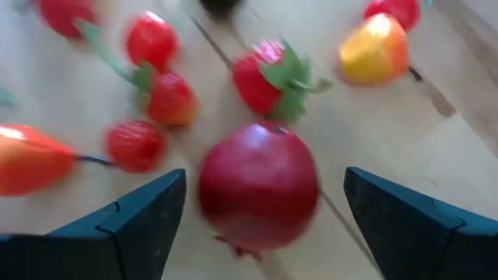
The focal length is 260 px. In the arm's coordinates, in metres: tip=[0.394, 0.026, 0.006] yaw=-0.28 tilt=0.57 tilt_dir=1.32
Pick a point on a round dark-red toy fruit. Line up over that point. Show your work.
Round dark-red toy fruit: at (258, 194)
Going straight down, the gripper lands at: (271, 182)
Error right in the image ≈ -0.007 m
Error up in the image ≈ -0.005 m
Image right, in the arm's axes = (cos(yaw), sin(yaw)) = (cos(-0.28), sin(-0.28)) = (0.961, -0.276)
Image up, in the arm's axes = (-sin(yaw), cos(yaw)) = (0.276, 0.961)
Move = error right × image right + error up × image up = -0.007 × (0.961, -0.276) + (-0.005) × (0.276, 0.961) = (-0.008, -0.003) m
Goal = tip + move = (0.394, 0.026) + (-0.008, -0.003) = (0.386, 0.023) m
Length of the move = √((-0.008)² + (-0.003)²) = 0.009 m
Lined up before moving (within 0.02 m)? 0.009 < 0.02, so yes
